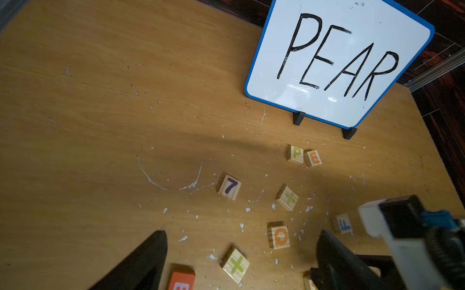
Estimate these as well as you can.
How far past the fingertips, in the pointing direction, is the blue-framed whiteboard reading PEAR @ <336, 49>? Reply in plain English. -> 28.5 centimeters ahead.
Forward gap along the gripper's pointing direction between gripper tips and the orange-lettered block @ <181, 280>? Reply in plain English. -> The orange-lettered block @ <181, 280>: 4.8 centimeters.
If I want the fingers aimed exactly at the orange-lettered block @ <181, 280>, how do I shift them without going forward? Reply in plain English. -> 6.8 centimeters to the left and 14.5 centimeters down to line up with the orange-lettered block @ <181, 280>.
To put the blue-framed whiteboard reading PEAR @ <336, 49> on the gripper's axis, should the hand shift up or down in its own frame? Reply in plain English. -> To aim directly at the blue-framed whiteboard reading PEAR @ <336, 49>, the end effector must shift, in its own frame, up.
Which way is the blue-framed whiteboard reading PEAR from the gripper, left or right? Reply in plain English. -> Right, I think.
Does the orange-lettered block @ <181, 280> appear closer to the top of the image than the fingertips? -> No.
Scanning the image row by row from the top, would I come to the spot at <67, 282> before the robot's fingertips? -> No.
